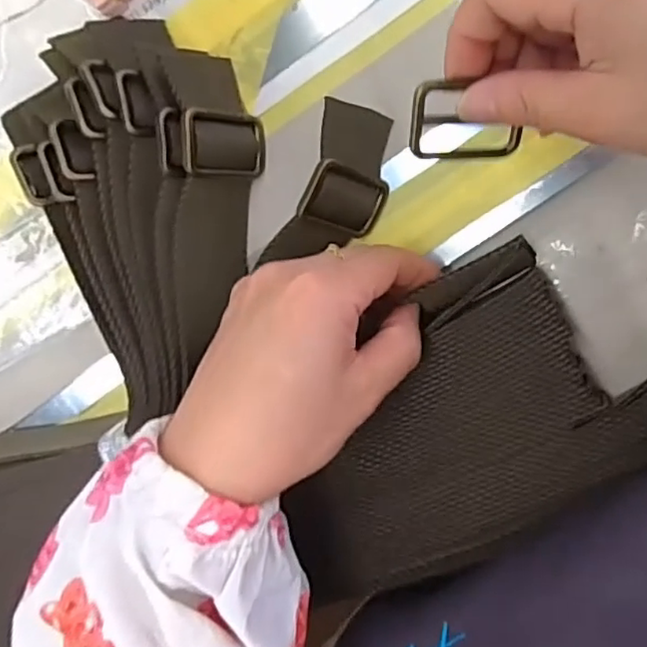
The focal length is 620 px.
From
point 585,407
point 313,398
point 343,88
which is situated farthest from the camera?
point 343,88

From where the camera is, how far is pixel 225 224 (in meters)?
0.299

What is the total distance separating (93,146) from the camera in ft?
0.933

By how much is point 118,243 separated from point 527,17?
7.94 inches

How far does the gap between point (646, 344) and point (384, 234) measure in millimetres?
130

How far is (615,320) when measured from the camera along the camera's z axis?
263mm

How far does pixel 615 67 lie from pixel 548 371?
128 mm

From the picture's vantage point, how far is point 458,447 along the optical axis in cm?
26.6

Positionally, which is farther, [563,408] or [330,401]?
[563,408]

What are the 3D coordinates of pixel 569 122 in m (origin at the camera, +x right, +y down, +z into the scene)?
(0.077, -0.063, 0.175)

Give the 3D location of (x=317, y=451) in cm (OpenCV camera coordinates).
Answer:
(0.1, 4.3, 22.7)

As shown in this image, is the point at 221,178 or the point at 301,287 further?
the point at 221,178

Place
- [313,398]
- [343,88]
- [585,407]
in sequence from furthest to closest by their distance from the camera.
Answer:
[343,88] → [585,407] → [313,398]

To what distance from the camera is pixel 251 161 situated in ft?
0.960

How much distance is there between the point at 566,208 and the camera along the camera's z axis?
0.261 metres

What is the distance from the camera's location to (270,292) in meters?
0.227

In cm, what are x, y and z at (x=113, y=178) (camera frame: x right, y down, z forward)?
(-8.9, -6.6, 28.7)

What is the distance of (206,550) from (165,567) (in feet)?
0.041

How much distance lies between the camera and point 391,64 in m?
0.274

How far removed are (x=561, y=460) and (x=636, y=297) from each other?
0.080 metres

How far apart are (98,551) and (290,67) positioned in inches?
8.24

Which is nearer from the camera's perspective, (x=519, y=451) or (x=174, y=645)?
(x=174, y=645)

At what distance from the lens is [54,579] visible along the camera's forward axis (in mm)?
237
